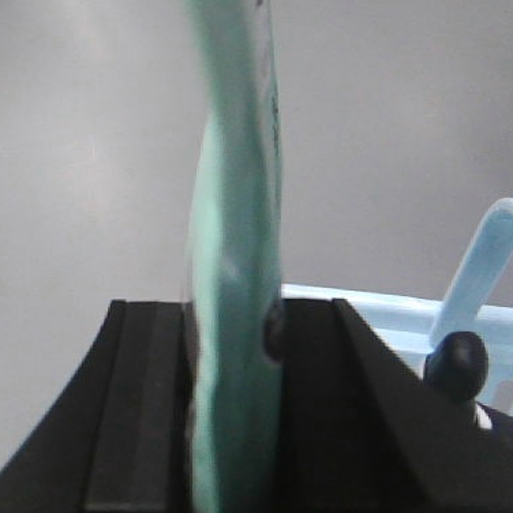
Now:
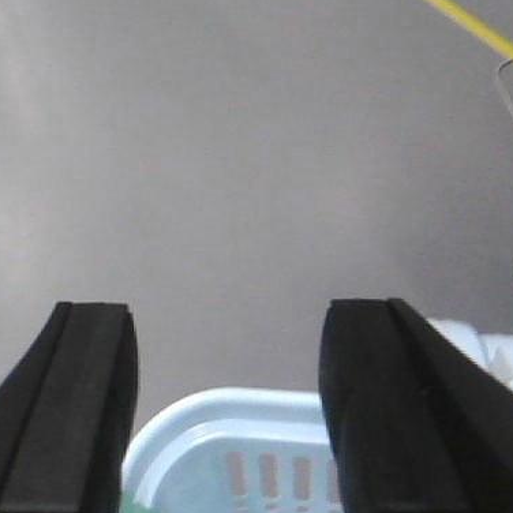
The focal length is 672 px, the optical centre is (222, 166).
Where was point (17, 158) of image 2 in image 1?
[80, 86]
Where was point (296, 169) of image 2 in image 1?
[365, 77]
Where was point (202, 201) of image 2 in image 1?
hidden
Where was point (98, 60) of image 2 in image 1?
out of view
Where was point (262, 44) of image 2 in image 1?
out of view
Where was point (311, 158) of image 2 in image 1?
[381, 64]
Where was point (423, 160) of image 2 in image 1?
[504, 57]
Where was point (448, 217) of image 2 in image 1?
out of view
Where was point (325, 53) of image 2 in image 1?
out of view
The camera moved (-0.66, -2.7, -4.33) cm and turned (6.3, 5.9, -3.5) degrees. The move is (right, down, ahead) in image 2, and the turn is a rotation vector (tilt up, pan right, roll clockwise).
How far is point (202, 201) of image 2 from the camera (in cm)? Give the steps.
Match in image 1: hidden, so can't triangulate
Depth ≈ 162.4 cm
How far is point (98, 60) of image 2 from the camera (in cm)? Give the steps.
Match in image 1: out of view, so can't triangulate
Depth ≈ 209.0 cm
